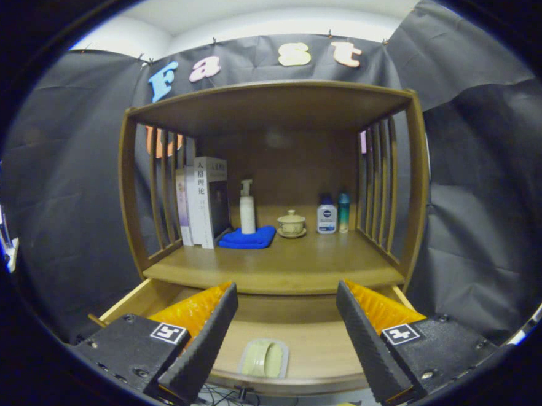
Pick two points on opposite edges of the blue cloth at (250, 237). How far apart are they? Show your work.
Physical size ~ 14.0 cm
Edges: (222, 237), (273, 237)
Size in the image = 273 - 222 = 51 px
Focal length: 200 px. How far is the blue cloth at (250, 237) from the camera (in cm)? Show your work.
Depth = focal length * physical size / size in the image = 200 * 14.0 / 51 = 54.9 cm
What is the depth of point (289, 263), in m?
0.414
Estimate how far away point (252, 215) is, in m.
0.600
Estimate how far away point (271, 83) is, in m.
0.245
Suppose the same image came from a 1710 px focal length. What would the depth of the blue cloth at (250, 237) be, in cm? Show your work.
Depth = focal length * physical size / size in the image = 1710 * 14.0 / 51 = 469.4 cm
